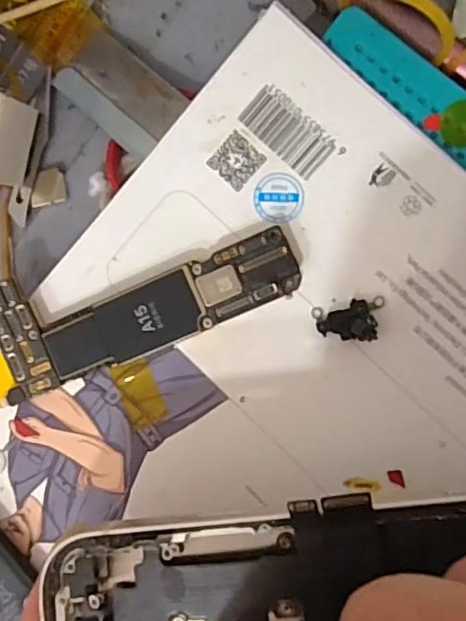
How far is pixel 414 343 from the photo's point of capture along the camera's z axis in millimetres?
125

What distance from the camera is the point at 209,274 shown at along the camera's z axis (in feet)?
0.413

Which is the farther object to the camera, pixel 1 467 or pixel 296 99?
pixel 1 467

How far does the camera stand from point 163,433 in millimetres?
135

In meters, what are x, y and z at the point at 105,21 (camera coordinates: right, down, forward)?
(-0.033, -0.075, 0.135)

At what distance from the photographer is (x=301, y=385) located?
129 mm

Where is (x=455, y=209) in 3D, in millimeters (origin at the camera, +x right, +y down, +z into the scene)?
(49, -22, 119)

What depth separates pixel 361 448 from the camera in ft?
0.419

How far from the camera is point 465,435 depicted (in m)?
0.124

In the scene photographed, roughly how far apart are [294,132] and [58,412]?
0.296ft

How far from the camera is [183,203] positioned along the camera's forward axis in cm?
12.8

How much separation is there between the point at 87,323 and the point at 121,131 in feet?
0.159

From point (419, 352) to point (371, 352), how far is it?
1.1 cm

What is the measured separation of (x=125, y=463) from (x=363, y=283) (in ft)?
0.240

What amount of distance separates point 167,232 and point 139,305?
0.062 ft

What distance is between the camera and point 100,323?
128 millimetres

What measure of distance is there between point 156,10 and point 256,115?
42mm

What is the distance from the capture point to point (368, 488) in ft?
0.417

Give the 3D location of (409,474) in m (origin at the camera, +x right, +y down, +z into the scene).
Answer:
(0.040, 0.037, 0.126)
